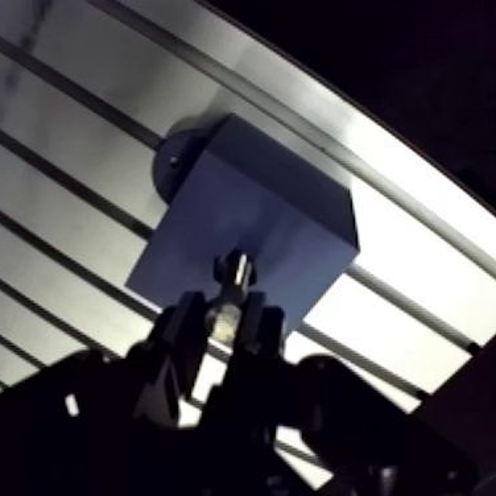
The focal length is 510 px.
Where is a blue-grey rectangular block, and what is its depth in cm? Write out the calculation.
Pixel: (257, 203)
Edge pixels: (176, 197), (322, 294)
Size in the image = √((322 - 176)² + (294 - 197)²) = 175 px
Physical size ≈ 7.2 cm
Distance from the camera = focal length · physical size / size in the image = 510 · 7.2 / 175 = 21.0 cm
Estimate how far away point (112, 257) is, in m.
0.287
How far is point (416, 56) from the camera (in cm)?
106.4
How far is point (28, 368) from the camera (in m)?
0.333
